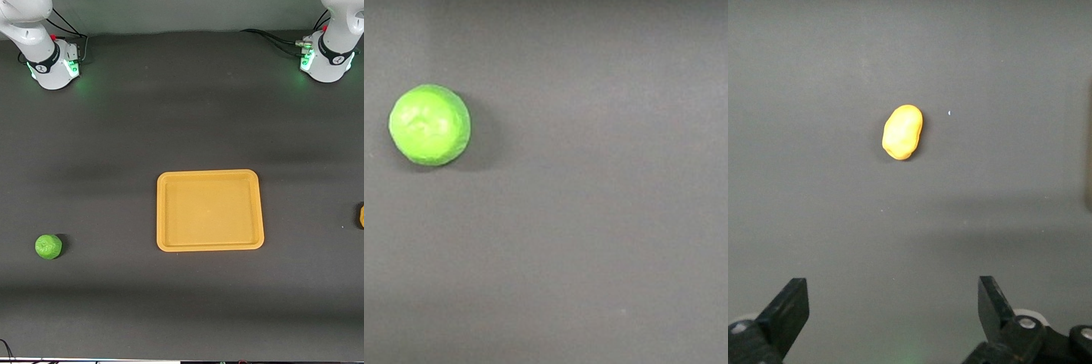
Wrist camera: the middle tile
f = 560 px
What width must the gripper clear to close on the apple seen at [432, 127]? roughly 75 millimeters
What's the z-distance of the apple seen at [432, 127] from the camera? roughly 503 millimeters
